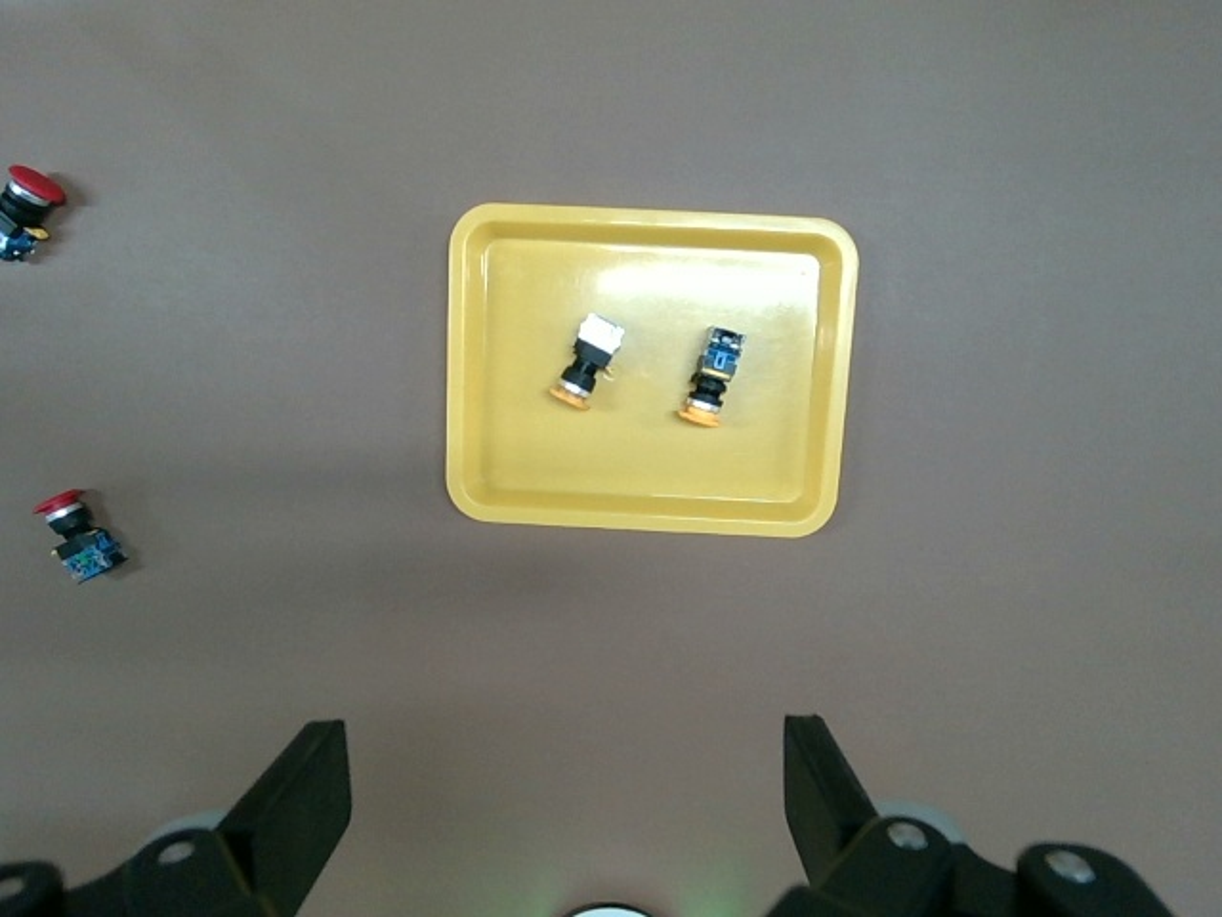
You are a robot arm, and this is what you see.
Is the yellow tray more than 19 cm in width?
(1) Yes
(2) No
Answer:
1
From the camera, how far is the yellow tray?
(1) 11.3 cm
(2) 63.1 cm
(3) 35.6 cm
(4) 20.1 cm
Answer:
2
